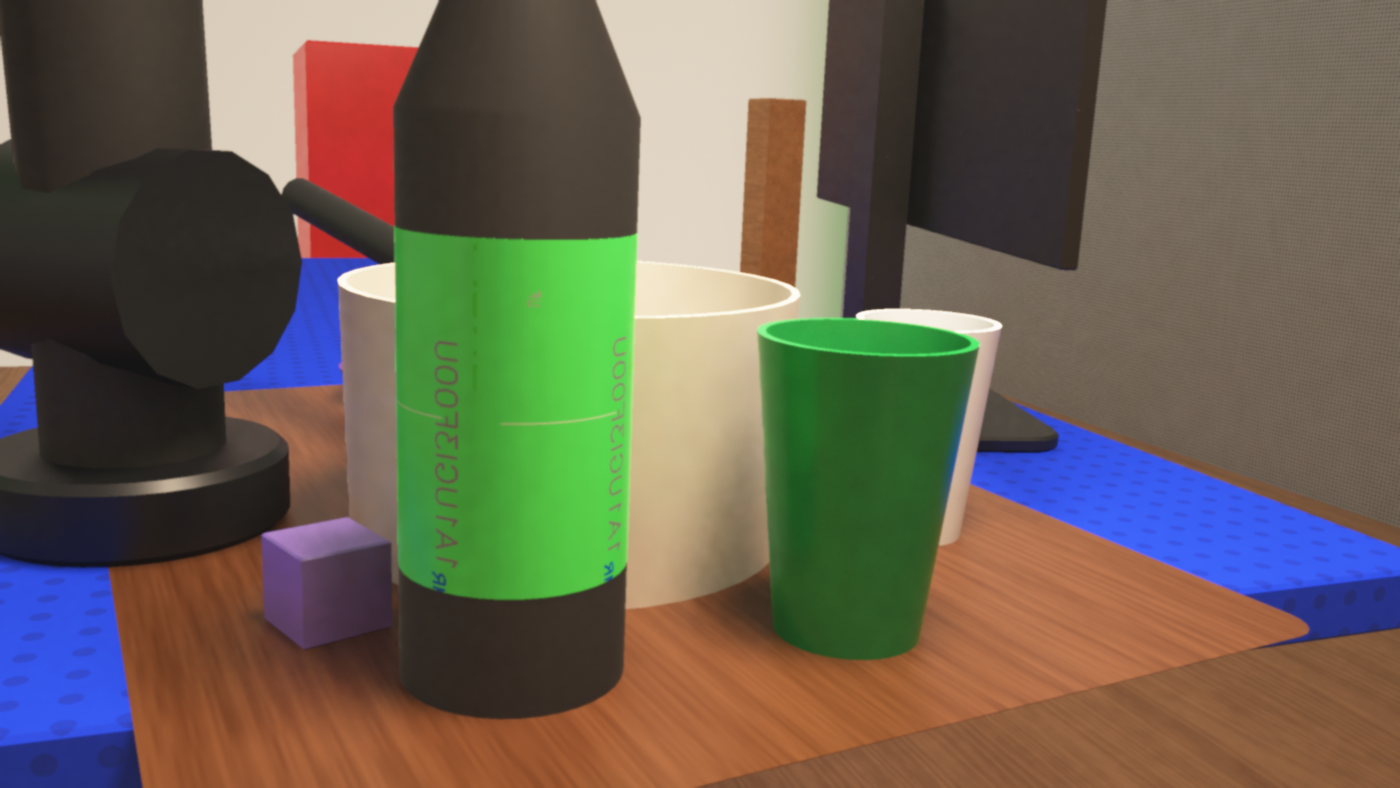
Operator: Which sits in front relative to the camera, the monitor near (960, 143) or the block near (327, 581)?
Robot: the block
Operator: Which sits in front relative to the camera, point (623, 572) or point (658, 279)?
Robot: point (623, 572)
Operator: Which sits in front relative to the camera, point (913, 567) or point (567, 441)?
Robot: point (567, 441)
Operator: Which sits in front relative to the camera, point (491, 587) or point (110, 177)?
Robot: point (491, 587)
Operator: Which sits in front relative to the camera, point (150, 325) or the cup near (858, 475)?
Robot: the cup near (858, 475)
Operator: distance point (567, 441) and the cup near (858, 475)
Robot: roughly 0.105 m
